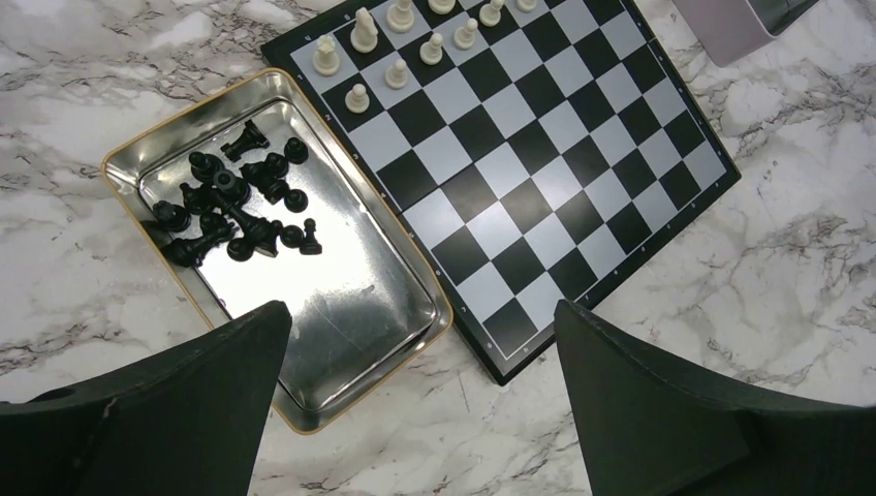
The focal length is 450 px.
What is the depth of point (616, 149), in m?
0.354
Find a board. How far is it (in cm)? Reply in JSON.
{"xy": [542, 159], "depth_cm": 33.6}
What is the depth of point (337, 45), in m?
0.303
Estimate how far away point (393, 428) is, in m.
0.312
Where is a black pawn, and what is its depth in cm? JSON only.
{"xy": [311, 248], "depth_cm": 29.9}
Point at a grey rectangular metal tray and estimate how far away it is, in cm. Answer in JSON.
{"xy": [360, 291], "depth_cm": 30.9}
